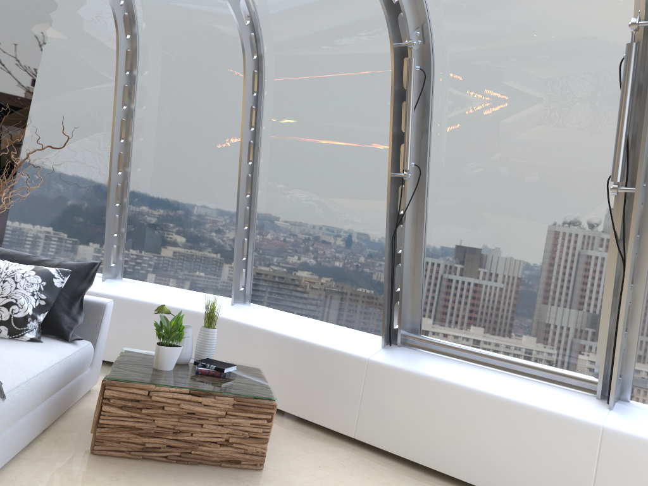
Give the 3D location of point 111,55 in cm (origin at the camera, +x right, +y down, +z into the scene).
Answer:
(-189, -167, 499)

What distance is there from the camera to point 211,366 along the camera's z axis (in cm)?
353

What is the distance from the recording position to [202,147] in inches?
201

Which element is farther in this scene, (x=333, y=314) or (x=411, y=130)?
(x=333, y=314)

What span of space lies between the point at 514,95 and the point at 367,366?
6.89 feet

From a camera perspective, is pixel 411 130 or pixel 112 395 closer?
pixel 112 395

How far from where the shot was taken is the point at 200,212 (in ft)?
17.3

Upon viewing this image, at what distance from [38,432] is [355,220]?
2.65 metres

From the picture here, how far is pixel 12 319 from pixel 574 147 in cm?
360

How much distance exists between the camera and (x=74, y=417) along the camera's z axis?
3.54 metres

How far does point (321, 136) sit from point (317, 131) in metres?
0.05

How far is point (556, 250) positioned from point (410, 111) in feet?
4.35

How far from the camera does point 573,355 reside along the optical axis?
3.69 meters

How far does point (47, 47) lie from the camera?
5032mm

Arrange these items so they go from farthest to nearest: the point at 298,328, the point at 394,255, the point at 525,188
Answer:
the point at 298,328 → the point at 394,255 → the point at 525,188

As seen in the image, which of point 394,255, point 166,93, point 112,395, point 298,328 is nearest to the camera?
point 112,395

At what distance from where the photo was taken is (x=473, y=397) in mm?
3565

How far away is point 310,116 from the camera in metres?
4.66

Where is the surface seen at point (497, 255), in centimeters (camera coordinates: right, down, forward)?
(121, 9, 389)

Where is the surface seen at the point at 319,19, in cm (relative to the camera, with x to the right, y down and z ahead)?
(-3, -170, 427)

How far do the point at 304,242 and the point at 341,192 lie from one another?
609mm

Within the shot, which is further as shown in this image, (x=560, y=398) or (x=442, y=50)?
(x=442, y=50)

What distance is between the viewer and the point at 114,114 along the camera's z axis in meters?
4.82
